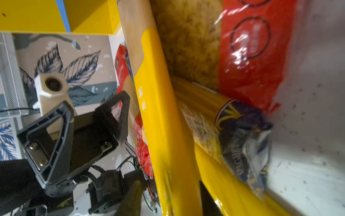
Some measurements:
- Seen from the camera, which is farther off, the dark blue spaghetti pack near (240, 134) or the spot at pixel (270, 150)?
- The spot at pixel (270, 150)
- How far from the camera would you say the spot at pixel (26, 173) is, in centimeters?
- Approximately 19.9cm
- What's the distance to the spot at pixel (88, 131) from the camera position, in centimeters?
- Approximately 21.4cm
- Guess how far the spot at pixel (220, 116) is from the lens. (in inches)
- Approximately 4.0in
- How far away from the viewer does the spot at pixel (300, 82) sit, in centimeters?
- Approximately 9.6cm
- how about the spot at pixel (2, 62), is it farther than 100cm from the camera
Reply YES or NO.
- NO
